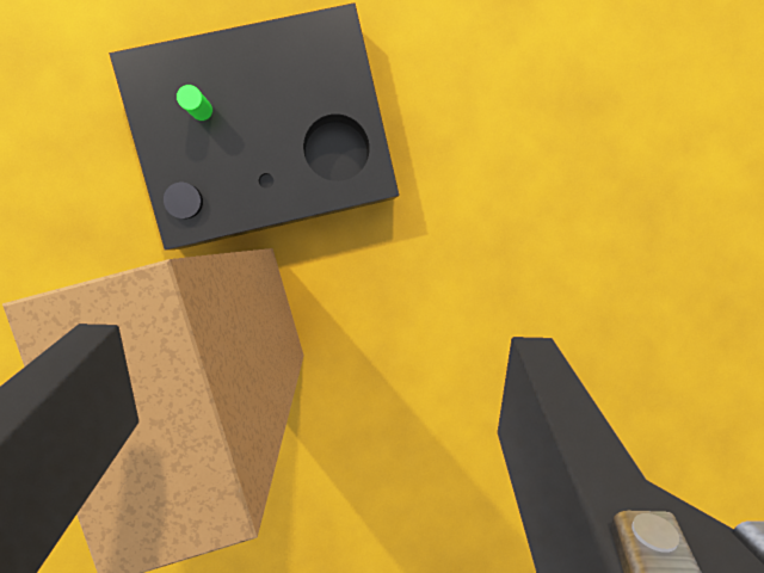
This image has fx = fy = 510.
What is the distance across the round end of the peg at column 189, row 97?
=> approximately 13 millimetres
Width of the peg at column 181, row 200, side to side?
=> approximately 22 millimetres
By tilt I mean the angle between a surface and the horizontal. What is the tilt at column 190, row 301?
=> approximately 90 degrees
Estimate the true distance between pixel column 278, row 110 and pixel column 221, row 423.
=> approximately 234 millimetres
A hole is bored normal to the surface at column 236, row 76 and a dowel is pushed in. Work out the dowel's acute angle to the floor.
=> approximately 90 degrees
